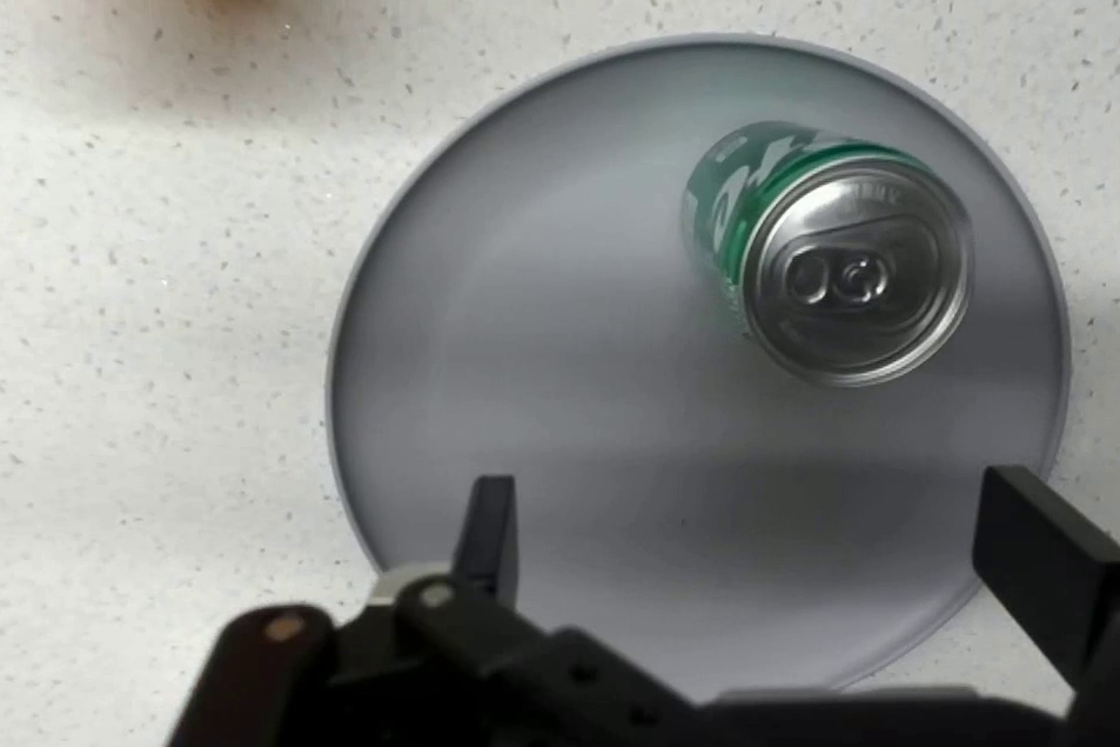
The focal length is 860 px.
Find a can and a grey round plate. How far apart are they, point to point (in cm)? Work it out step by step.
Can: pixel (826, 222), depth ≈ 19.1 cm
Grey round plate: pixel (748, 505), depth ≈ 33.6 cm
Offset across the image ≈ 8.0 cm
Depth offset = 33.6 - 19.1 = 14.5 cm
Total distance = sqrt(offset across the image^2 + depth offset^2) = sqrt(8.0^2 + 14.5^2) = 16.6 cm
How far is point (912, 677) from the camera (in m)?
0.376
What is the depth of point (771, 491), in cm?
33.4
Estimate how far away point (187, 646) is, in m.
0.356
